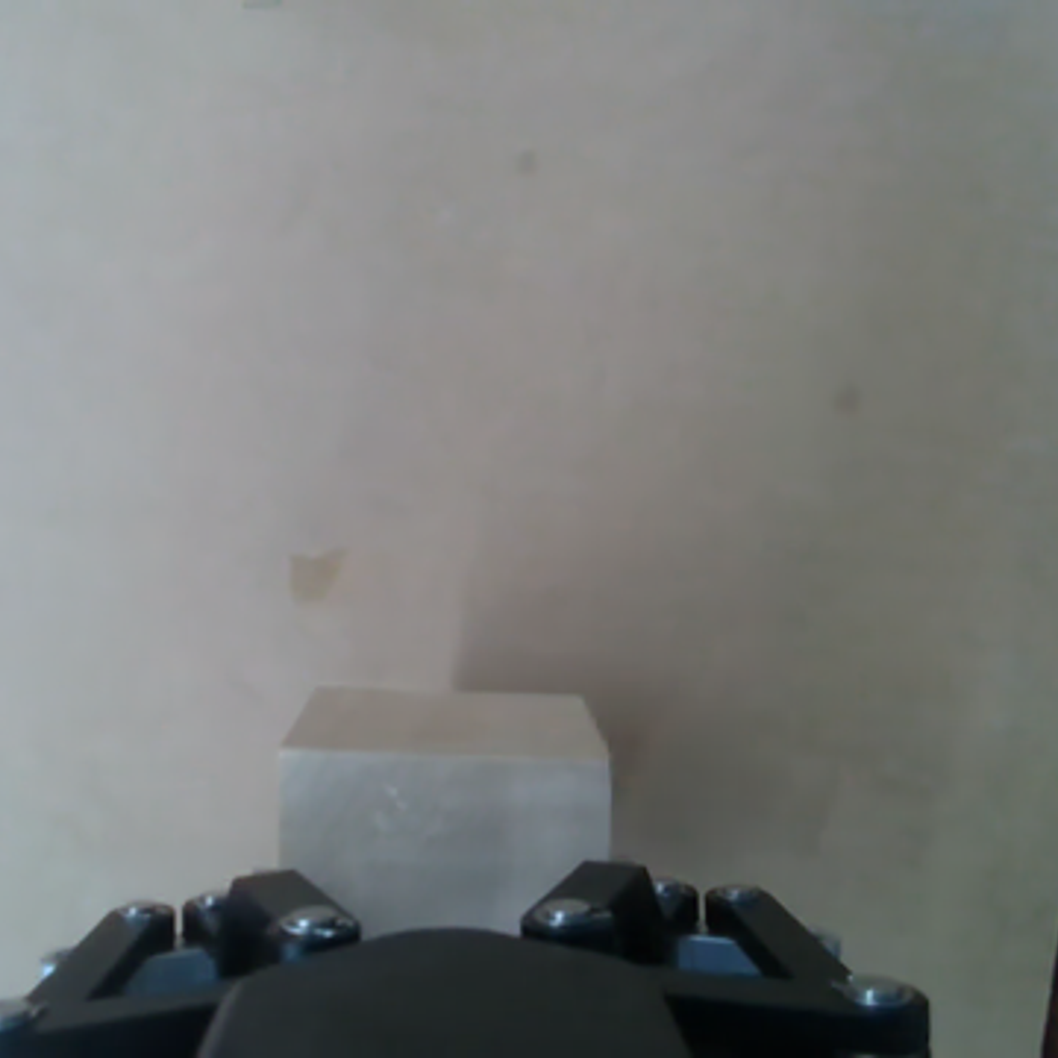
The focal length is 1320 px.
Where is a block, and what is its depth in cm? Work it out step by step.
Pixel: (442, 809)
Edges: (277, 811), (609, 811)
Size in the image = 609 − 277 = 332 px
Actual size ≈ 4.6 cm
Depth = focal length × actual size ÷ size in the image = 1320 × 4.6 ÷ 332 = 18.3 cm
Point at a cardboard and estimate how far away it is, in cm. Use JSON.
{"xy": [695, 351], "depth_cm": 31.1}
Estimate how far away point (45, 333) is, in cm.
31.9
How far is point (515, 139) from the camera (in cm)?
30.9
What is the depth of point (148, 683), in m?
0.321
